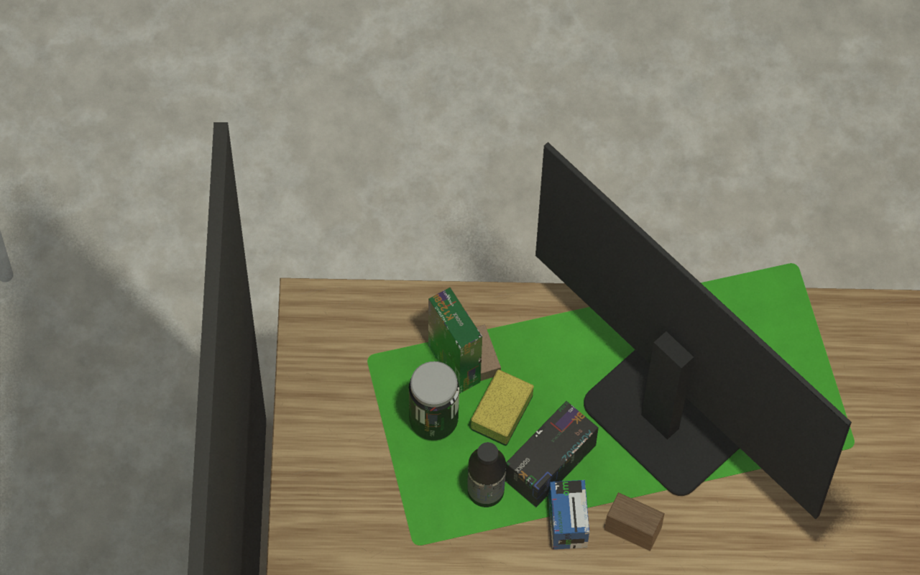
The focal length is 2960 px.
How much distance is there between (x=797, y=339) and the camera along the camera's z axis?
4.504 meters

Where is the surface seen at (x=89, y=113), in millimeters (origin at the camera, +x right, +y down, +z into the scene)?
(-668, -314, 5341)

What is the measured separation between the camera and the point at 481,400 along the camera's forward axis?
4.414 meters

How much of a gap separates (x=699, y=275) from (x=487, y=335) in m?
0.845

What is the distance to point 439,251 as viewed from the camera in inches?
205.98

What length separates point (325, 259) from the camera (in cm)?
522.3

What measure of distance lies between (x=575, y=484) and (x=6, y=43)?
1.635 m

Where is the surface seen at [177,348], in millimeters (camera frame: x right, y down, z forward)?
(-492, 107, 5148)

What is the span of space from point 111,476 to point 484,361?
89.4 centimetres

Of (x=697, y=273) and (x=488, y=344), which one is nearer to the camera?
(x=488, y=344)

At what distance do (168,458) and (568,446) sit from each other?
3.188ft

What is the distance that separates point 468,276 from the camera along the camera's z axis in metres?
5.212

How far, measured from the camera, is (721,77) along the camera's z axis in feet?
17.668

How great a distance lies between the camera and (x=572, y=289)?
438.8cm

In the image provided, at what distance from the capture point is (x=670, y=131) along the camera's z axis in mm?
5337

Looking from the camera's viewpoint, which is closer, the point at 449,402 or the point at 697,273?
the point at 449,402

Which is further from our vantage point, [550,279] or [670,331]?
[550,279]
